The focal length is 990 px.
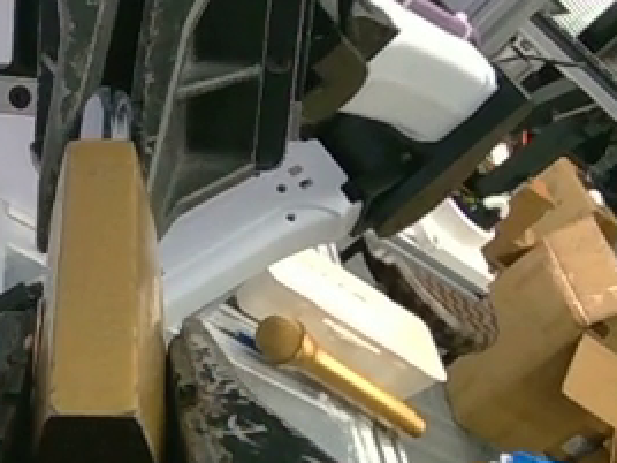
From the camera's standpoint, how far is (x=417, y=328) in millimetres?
1212

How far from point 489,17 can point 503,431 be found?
285.5 centimetres

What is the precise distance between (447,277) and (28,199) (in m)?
0.841

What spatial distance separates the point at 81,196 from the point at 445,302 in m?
1.798

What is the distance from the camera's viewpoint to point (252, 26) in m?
0.227

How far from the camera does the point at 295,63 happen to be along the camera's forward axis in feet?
0.780

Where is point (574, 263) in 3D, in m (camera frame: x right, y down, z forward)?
(0.841, 0.103, 3.479)

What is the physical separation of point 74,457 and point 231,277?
0.478m

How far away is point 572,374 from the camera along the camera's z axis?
3.310 metres

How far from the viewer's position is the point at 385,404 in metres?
1.081

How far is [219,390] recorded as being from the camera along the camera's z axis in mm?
110

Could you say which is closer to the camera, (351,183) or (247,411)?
(247,411)

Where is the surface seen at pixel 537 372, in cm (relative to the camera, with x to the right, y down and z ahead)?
(70.1, 44.5, 336.4)

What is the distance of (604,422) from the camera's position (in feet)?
11.256

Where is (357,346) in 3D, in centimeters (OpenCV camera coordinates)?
(4.6, 12.2, 108.6)

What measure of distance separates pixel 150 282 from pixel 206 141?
0.381 feet

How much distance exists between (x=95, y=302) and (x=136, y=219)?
1.5cm

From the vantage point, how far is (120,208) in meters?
0.117

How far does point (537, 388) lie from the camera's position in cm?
340.4
